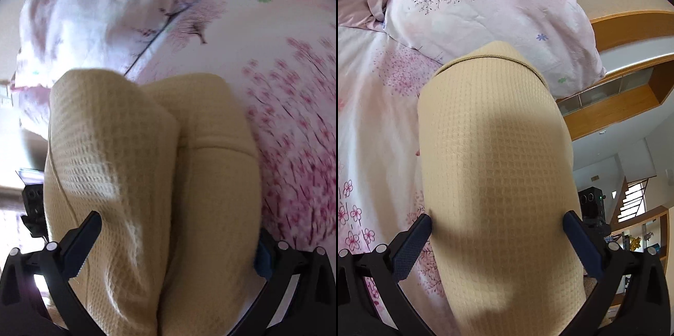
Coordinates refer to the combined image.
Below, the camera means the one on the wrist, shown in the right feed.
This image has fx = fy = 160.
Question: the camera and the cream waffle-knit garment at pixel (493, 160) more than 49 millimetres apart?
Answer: Yes.

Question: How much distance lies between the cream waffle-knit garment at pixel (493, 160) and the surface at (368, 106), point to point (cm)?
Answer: About 14.7 centimetres.

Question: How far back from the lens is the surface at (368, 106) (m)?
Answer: About 0.110 metres.

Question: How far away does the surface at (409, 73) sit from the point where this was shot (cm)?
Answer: About 17.0 centimetres.

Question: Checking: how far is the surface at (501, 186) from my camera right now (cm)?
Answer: About 10.2 centimetres.

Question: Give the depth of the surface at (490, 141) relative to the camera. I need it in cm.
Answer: About 11.1 centimetres.

